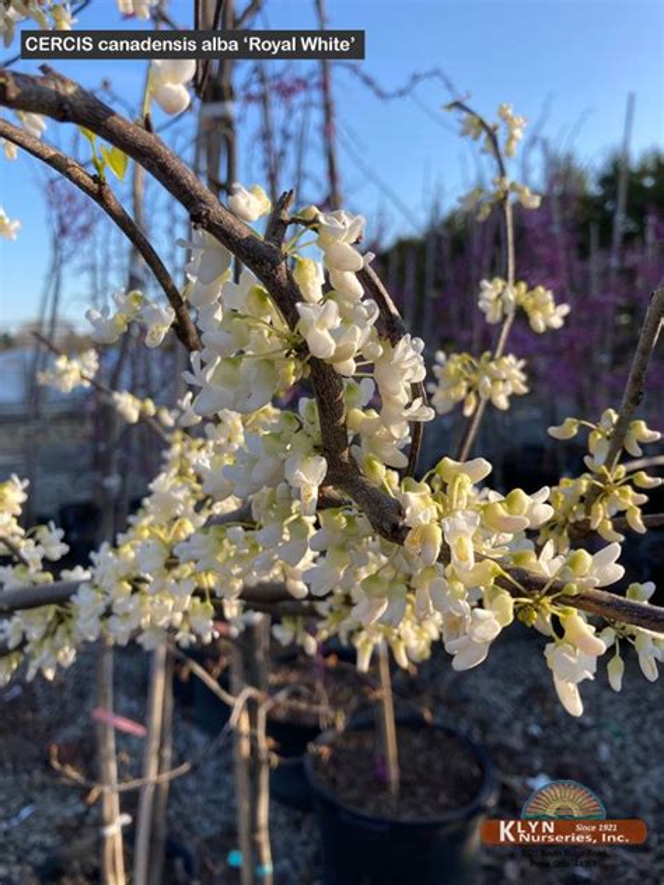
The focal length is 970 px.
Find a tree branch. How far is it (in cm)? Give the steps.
Location: (394, 338)
Endpoints: (369, 265), (413, 472)
Size in pixels = √((413 - 369)² + (472 - 265)²) = 212 px
Real size ≈ 11.6 cm
Depth = focal length · real size / size in pixels = 970 · 11.6 / 212 = 53.1 cm
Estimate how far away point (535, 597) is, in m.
0.545
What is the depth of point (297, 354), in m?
0.518
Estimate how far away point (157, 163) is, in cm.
49.3
